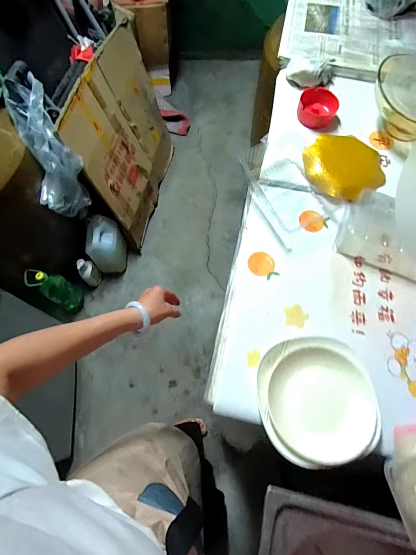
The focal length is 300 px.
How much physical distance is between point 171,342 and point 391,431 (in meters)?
0.901

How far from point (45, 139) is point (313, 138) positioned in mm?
765

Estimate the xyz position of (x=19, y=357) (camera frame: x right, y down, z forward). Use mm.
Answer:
(-218, 92, 351)

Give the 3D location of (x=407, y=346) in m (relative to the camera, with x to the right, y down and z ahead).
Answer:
(0.375, 0.130, 0.569)

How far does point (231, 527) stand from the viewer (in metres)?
1.018

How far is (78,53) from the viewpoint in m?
1.153

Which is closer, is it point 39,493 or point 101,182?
point 39,493

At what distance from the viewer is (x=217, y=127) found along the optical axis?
1.746 metres

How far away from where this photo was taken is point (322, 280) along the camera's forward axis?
62.2 cm

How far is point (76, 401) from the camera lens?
3.782 ft

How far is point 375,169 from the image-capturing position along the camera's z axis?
711 millimetres

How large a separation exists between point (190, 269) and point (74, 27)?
1.045 m

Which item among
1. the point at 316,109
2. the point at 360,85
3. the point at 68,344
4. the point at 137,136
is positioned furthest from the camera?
the point at 137,136

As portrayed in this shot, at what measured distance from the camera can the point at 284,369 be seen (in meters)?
0.527

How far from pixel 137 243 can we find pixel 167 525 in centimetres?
117.7

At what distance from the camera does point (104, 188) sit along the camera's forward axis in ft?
3.661

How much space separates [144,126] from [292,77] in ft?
2.615

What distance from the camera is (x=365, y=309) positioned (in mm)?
598

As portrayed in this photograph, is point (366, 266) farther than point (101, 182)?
No

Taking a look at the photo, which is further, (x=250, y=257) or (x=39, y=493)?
(x=250, y=257)

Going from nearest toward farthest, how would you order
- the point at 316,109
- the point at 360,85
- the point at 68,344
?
the point at 68,344 < the point at 316,109 < the point at 360,85

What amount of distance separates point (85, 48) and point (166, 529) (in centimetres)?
146.9

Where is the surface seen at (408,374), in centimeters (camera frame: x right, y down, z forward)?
(36.1, 17.5, 54.6)
